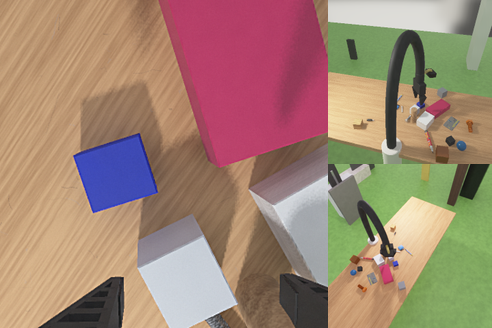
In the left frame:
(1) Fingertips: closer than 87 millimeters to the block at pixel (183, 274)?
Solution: Yes.
